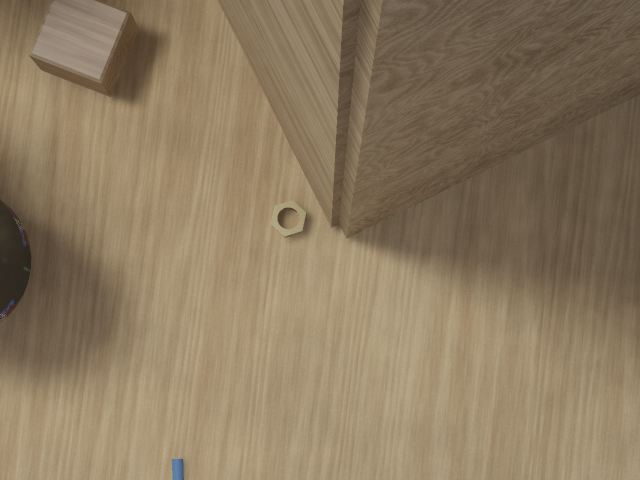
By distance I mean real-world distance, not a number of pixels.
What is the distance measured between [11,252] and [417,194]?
0.15 metres

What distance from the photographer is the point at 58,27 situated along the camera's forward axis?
2.022 ft

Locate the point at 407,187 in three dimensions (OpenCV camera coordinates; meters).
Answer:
(0.031, -0.018, 0.560)

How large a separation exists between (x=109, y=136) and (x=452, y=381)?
0.17m

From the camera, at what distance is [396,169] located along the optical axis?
19.40 inches

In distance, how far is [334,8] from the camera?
0.29 metres

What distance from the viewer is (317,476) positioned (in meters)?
0.63

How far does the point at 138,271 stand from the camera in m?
0.64

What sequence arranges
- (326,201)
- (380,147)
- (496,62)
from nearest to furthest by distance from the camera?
(496,62) → (380,147) → (326,201)

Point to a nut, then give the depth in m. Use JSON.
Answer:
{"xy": [285, 207], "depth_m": 0.633}

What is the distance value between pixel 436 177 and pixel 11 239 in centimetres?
15.8

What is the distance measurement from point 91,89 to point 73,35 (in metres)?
0.03

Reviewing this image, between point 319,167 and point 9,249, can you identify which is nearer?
point 319,167

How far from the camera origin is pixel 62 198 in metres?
0.64

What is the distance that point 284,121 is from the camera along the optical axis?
23.72 inches

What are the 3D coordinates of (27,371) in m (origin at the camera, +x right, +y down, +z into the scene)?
(-0.115, 0.052, 0.633)

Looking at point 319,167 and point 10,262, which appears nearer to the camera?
point 319,167

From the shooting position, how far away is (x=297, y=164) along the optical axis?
0.64 metres
